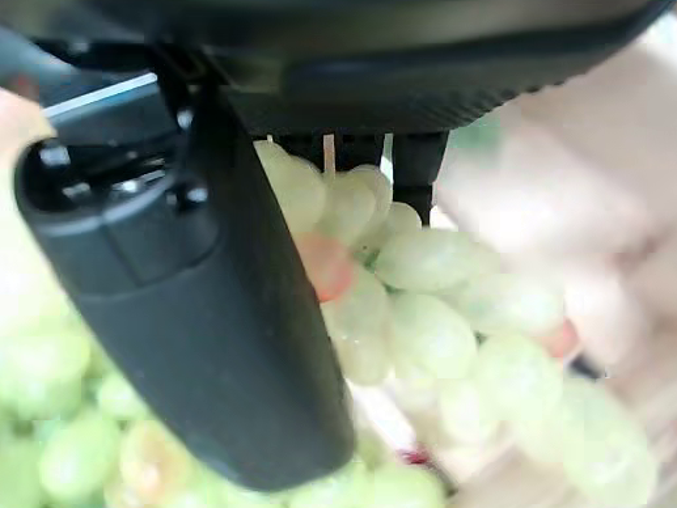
viewer distance to the point at [544, 376]: 10.4 centimetres.
the point at [191, 42] distance from viewpoint: 4.4 centimetres.
depth reading for the point at [206, 441]: 7.1 centimetres.
camera-to-point at [287, 118] distance: 7.4 centimetres.
farther object (the point at [211, 373] | the point at [460, 123]): The point at [460, 123].
